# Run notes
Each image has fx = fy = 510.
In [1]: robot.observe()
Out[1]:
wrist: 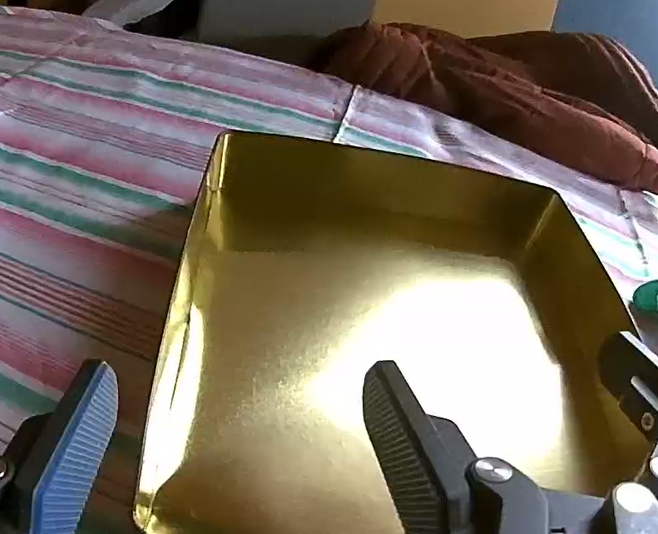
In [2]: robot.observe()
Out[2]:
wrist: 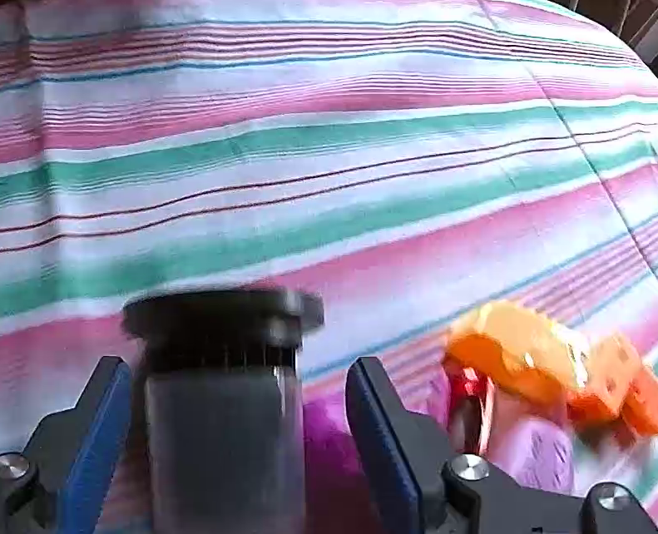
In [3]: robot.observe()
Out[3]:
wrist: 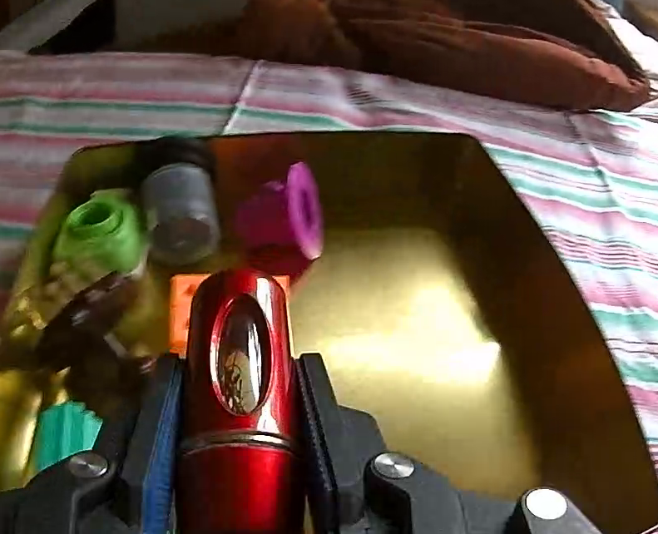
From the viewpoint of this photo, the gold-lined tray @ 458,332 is 29.1 centimeters away.
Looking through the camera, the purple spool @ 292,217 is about 28.7 centimeters away.
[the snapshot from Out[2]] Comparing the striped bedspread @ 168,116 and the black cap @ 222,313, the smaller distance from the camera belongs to the black cap.
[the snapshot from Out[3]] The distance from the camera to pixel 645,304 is 32.6 centimeters.
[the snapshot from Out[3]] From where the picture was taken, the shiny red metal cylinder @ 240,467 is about 8.7 centimeters away.
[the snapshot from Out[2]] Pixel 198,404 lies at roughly 11.8 centimeters from the camera.
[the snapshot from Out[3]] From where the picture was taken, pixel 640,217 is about 40.5 centimeters away.
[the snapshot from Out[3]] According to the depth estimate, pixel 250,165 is 33.0 centimeters from the camera.
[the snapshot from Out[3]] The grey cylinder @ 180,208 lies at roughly 27.6 centimeters from the camera.
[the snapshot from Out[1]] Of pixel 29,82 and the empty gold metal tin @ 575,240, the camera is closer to the empty gold metal tin @ 575,240.
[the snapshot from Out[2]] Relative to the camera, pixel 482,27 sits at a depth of 34.4 centimeters.
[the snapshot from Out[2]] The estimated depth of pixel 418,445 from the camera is 8.6 centimeters.
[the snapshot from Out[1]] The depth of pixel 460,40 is 75.1 centimeters.
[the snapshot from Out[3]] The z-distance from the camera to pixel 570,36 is 55.0 centimeters.
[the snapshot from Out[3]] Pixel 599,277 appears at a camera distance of 34.2 centimeters.
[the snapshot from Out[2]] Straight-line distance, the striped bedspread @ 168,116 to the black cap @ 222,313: 11.8 centimeters.
